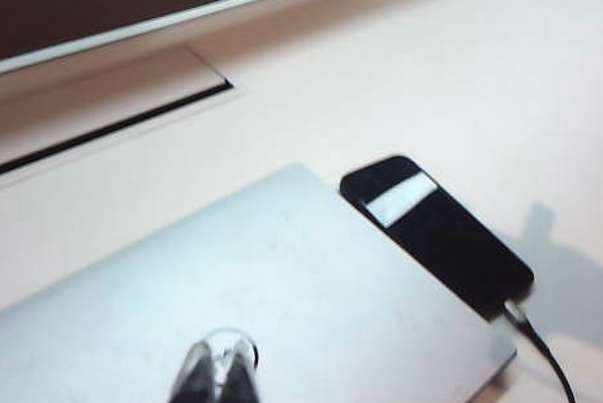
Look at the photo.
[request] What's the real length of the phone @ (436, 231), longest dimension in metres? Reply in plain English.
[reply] Probably 0.164 m.
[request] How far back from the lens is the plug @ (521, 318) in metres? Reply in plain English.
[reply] I'd estimate 0.439 m.
